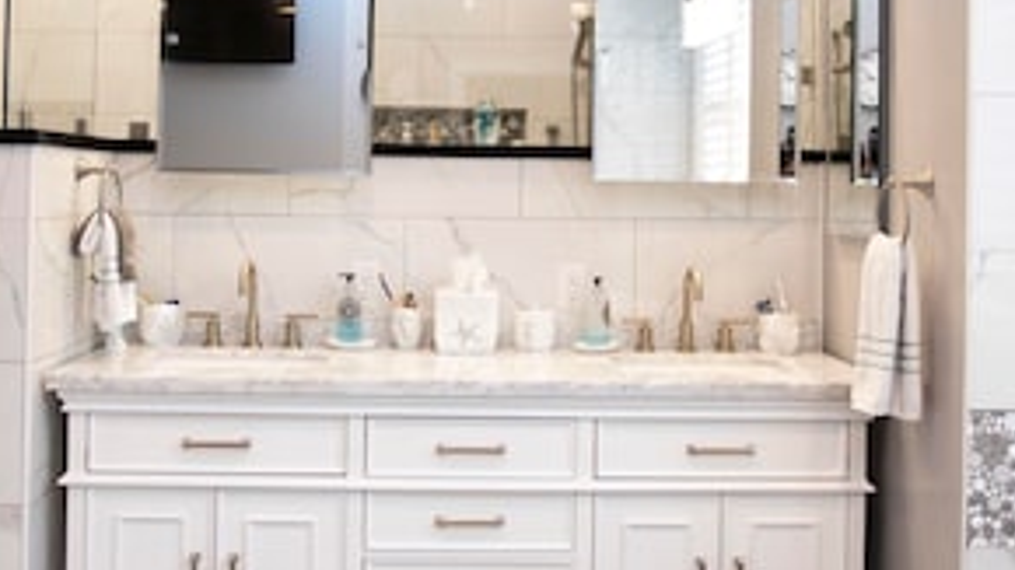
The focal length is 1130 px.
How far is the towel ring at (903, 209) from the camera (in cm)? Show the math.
Endpoints: (907, 175), (907, 239)
True size ~ 14.0 cm
Size in the image = 239 - 175 = 64 px
Depth = focal length * true size / size in the image = 1130 * 14.0 / 64 = 247.2 cm
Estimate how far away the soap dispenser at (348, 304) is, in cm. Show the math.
Endpoints: (348, 271), (348, 346)
True size ~ 19.4 cm
Size in the image = 346 - 271 = 75 px
Depth = focal length * true size / size in the image = 1130 * 19.4 / 75 = 292.3 cm
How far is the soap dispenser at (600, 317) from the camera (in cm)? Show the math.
Endpoints: (604, 276), (592, 351)
True size ~ 19.8 cm
Size in the image = sqrt((604 - 592)**2 + (351 - 276)**2) = 76 px
Depth = focal length * true size / size in the image = 1130 * 19.8 / 76 = 294.4 cm
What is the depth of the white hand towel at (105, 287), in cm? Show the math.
Endpoints: (92, 211), (123, 349)
True size ~ 32.8 cm
Size in the image = sqrt((123 - 92)**2 + (349 - 211)**2) = 141 px
Depth = focal length * true size / size in the image = 1130 * 32.8 / 141 = 262.9 cm
